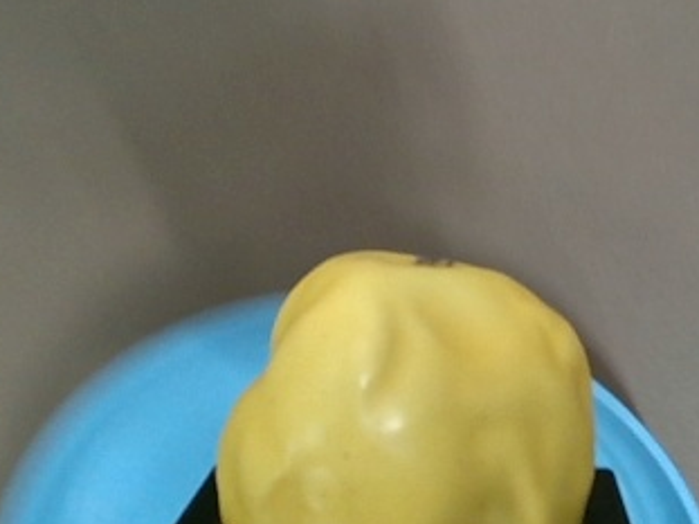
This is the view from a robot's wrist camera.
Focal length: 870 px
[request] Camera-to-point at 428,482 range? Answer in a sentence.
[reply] As far as I can tell, the point at 428,482 is 12.9 centimeters from the camera.
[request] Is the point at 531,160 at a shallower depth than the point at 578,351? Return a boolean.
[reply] False
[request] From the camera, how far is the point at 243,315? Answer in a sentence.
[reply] The depth of the point at 243,315 is 23.0 centimeters.
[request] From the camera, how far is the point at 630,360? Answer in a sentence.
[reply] The point at 630,360 appears at a camera distance of 24.0 centimeters.
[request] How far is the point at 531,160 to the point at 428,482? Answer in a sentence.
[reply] The Euclidean distance from the point at 531,160 to the point at 428,482 measures 12.4 centimeters.
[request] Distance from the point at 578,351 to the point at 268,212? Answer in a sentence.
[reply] A straight line from the point at 268,212 to the point at 578,351 would be 11.8 centimeters long.
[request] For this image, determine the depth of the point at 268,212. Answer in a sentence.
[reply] Measured from the camera, the point at 268,212 is 24.5 centimeters away.
